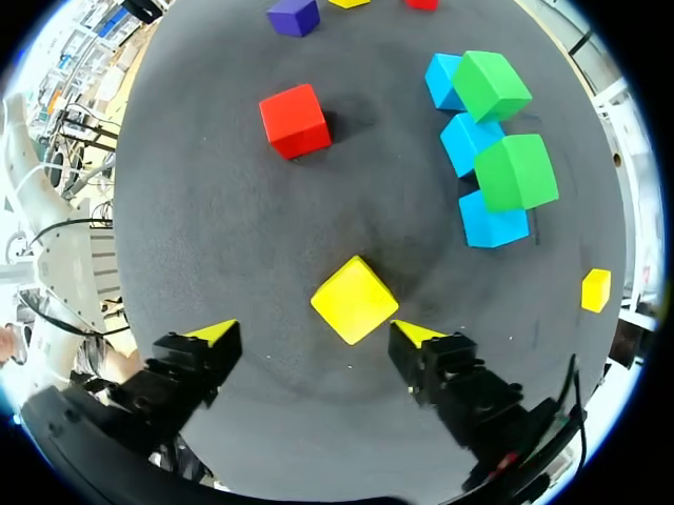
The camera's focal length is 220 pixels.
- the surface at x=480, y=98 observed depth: 6.8cm.
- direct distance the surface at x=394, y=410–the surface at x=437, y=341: 10.7cm.
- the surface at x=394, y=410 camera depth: 12.5cm.
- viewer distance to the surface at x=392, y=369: 12.5cm.
